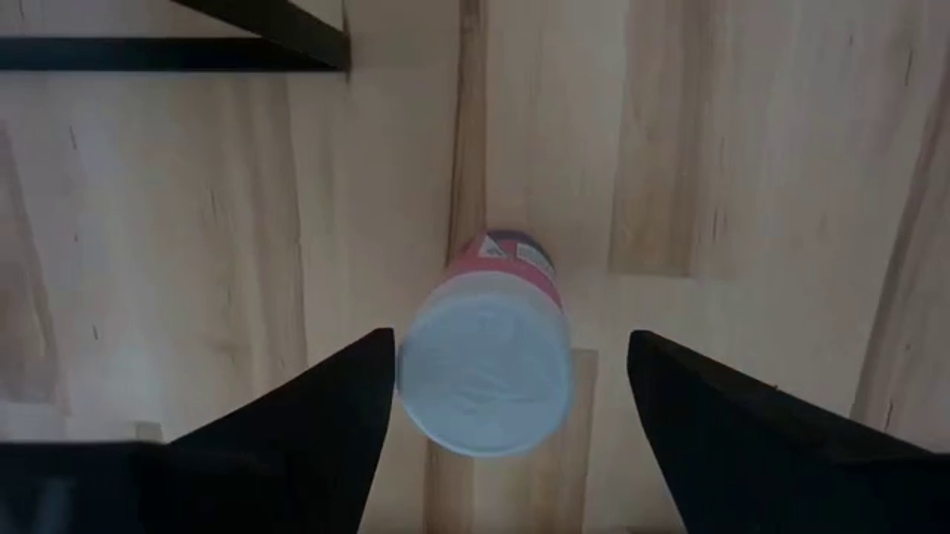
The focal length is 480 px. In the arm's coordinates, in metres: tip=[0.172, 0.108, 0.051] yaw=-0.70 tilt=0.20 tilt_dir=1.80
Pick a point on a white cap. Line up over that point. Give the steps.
White cap: at (486, 361)
Going straight down, the gripper lands at: (522, 355)
Error right in the picture ≈ -0.007 m
Error up in the picture ≈ 0.003 m
Picture right, in the arm's axes = (cos(yaw), sin(yaw)) = (cos(-0.70), sin(-0.70)) = (0.765, -0.644)
Picture up, in the arm's axes = (-sin(yaw), cos(yaw)) = (0.644, 0.765)
Move = error right × picture right + error up × picture up = -0.007 × (0.765, -0.644) + 0.003 × (0.644, 0.765) = (-0.003, 0.007) m
Goal = tip + move = (0.172, 0.108) + (-0.003, 0.007) = (0.169, 0.115) m
Distance to move = √((-0.003)² + 0.007²) = 0.008 m
Already lined up (within 0.02 m)? 0.008 < 0.02, so yes
